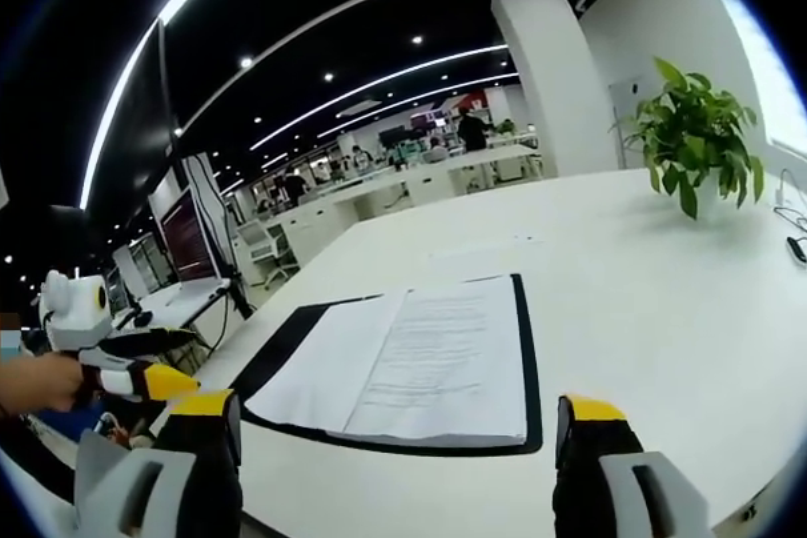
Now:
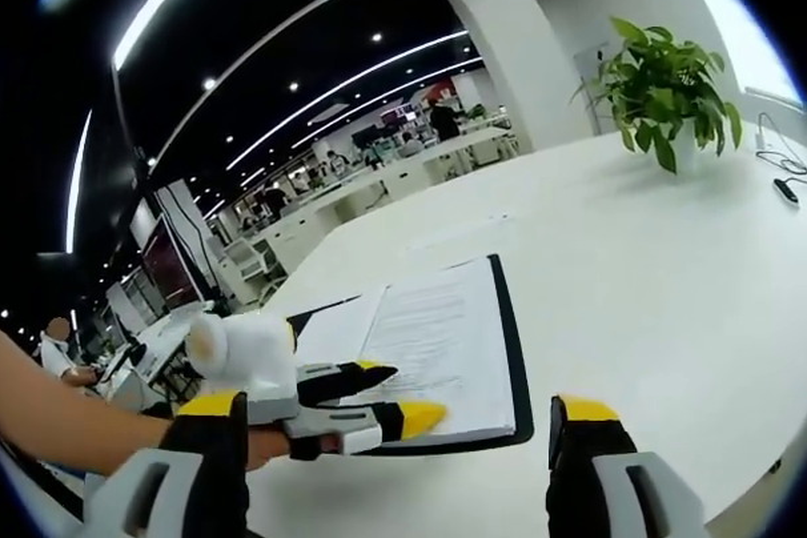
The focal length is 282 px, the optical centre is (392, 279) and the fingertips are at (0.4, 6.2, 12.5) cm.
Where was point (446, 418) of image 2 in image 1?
[462, 422]
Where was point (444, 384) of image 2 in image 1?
[461, 390]
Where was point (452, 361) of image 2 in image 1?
[470, 370]
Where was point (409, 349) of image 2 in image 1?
[429, 354]
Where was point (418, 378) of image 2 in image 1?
[436, 383]
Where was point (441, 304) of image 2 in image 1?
[462, 315]
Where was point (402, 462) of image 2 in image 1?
[415, 462]
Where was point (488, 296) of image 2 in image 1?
[508, 313]
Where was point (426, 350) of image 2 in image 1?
[446, 357]
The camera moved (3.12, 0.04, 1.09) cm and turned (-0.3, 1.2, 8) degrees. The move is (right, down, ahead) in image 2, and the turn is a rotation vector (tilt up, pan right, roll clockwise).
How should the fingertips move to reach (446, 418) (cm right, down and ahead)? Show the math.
In image 1: (462, 422)
Lens distortion: too large to triangulate
Depth ~ 22.4 cm
Right of the camera ~ 4.7 cm
Down from the camera ~ 12.2 cm
Offset = (right, down, depth) - fingertips = (4.7, 12.2, 22.4) - (0.4, 6.2, 12.5) = (4.3, 6.0, 9.9) cm
If I closed now, would that point be between the fingertips? no
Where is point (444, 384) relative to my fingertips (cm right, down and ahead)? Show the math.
In image 1: (461, 390)
Lens distortion: too large to triangulate
Depth ~ 26.1 cm
Right of the camera ~ 5.0 cm
Down from the camera ~ 10.3 cm
Offset = (right, down, depth) - fingertips = (5.0, 10.3, 26.1) - (0.4, 6.2, 12.5) = (4.6, 4.1, 13.6) cm
If I closed now, would that point be between the fingertips? no
